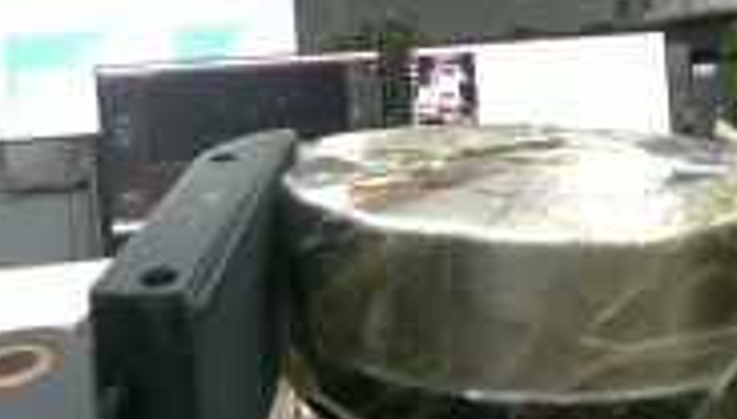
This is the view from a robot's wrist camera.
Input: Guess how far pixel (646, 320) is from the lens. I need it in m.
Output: 0.071 metres.
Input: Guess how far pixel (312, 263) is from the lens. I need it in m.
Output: 0.083 metres.
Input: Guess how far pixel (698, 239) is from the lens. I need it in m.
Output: 0.071 metres.
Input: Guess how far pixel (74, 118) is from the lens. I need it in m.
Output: 4.174 metres.
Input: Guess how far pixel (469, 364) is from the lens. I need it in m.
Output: 0.073 metres.
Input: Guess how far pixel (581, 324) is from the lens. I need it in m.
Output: 0.071 metres.
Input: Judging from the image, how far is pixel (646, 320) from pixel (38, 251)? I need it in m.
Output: 4.959 metres.
